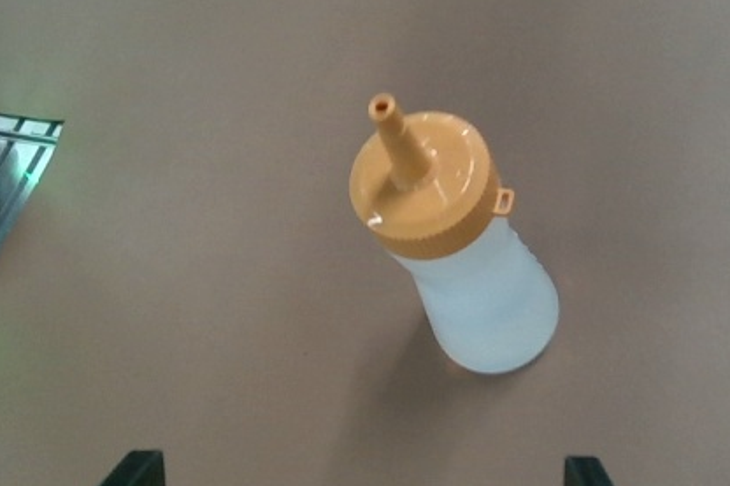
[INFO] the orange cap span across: 6.5 centimeters
